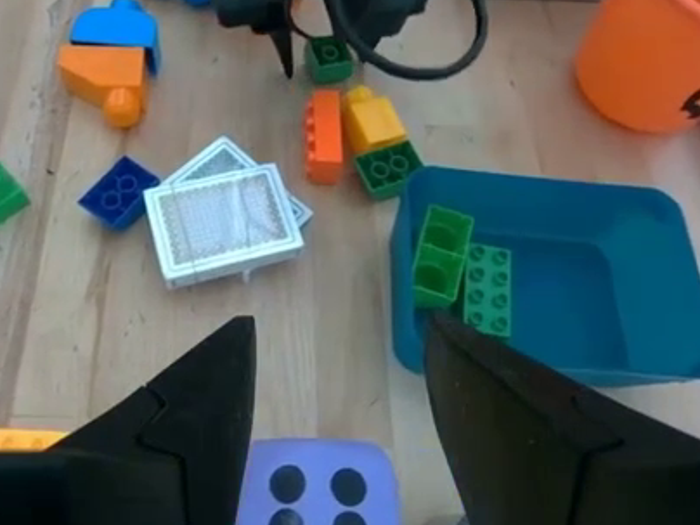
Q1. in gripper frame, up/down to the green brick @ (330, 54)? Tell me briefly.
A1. Move 3.8 centimeters up.

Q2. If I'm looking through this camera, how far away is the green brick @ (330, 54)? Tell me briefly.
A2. Roughly 45.6 centimeters from the viewpoint.

